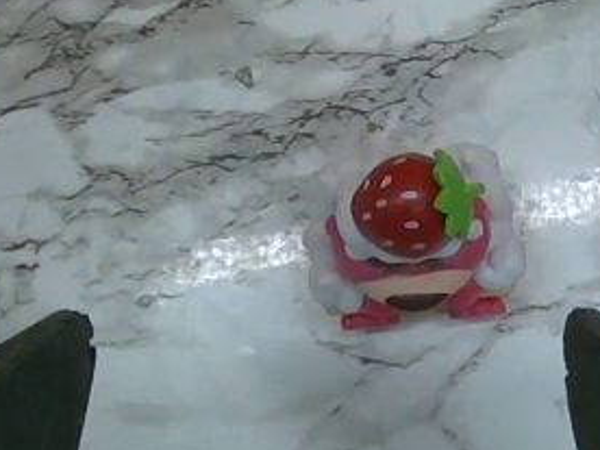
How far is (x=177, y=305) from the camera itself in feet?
0.804

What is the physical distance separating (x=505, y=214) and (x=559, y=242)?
3.2 cm

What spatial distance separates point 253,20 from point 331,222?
80 millimetres

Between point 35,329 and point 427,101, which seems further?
point 427,101

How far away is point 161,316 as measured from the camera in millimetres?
245

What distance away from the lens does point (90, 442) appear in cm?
24.5

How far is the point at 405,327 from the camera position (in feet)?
0.765

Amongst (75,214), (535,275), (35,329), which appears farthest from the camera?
(75,214)

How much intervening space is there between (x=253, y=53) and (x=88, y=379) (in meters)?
0.125

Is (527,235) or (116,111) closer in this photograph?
(527,235)

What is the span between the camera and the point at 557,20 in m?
0.234

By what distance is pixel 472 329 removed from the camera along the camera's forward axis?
23.0cm

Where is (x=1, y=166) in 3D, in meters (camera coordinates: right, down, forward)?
(-0.088, -0.017, 0.259)

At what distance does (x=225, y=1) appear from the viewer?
25.2 cm

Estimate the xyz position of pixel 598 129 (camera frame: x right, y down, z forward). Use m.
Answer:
(0.082, -0.026, 0.229)

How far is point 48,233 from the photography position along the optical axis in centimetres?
25.4

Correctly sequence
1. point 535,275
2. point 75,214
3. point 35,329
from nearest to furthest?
point 35,329 → point 535,275 → point 75,214

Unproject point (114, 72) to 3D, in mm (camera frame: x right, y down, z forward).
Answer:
(-54, -45, 255)

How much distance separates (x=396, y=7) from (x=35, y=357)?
0.156 m

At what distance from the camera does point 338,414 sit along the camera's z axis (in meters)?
0.234

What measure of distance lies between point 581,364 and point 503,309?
0.085 metres

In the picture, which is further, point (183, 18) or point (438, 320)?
point (183, 18)

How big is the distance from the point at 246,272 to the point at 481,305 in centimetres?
6.8
